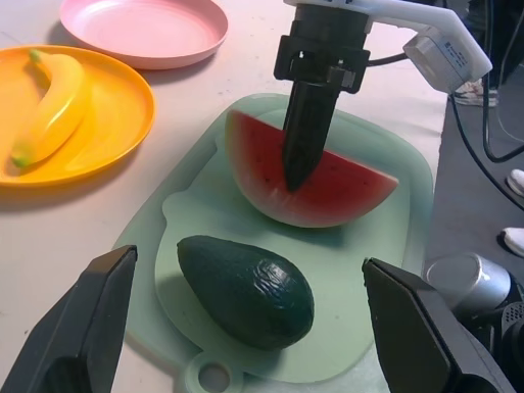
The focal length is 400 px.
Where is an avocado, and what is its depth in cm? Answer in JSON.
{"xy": [249, 289], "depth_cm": 22.2}
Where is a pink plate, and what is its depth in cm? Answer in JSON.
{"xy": [149, 34], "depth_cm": 48.1}
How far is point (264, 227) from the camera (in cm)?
32.1
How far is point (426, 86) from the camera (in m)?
0.480
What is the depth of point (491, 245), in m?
1.404
